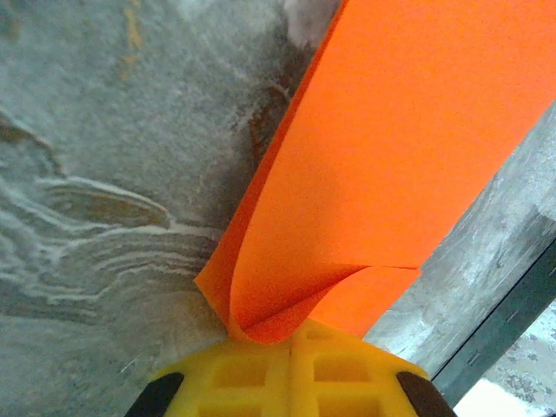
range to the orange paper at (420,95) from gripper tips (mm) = 68
